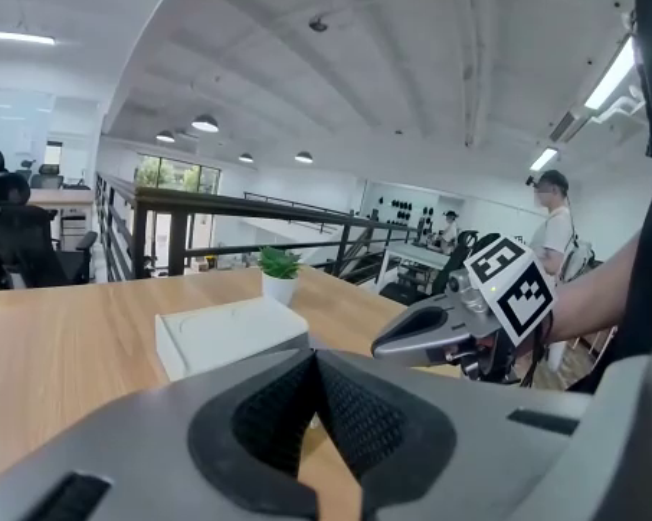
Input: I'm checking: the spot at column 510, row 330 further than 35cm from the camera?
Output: no
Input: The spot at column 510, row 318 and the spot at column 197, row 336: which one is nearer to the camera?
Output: The spot at column 510, row 318 is in front.
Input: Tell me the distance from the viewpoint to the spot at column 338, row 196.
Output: It's 596cm away.
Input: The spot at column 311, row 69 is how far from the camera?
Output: 308cm from the camera.
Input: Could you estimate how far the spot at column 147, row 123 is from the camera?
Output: It's about 394cm away.
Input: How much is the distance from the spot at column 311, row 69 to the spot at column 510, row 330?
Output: Best guess: 456cm.
